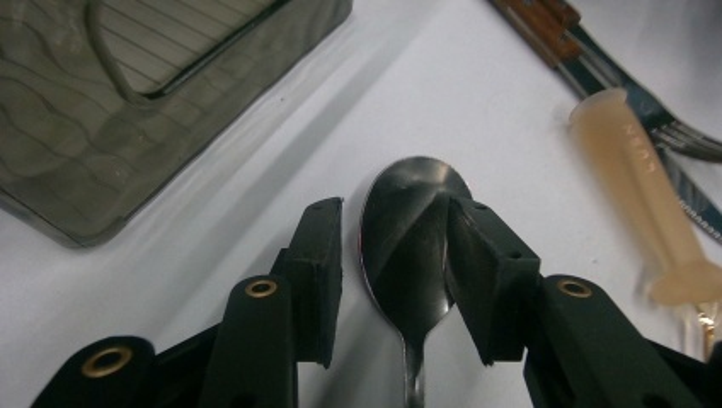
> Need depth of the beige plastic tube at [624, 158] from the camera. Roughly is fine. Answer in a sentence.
In camera coordinates, the beige plastic tube at [624, 158] has a depth of 13 centimeters.
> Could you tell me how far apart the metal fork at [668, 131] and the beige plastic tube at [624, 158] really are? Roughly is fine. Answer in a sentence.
distance from the metal fork at [668, 131] to the beige plastic tube at [624, 158] is roughly 5 centimeters
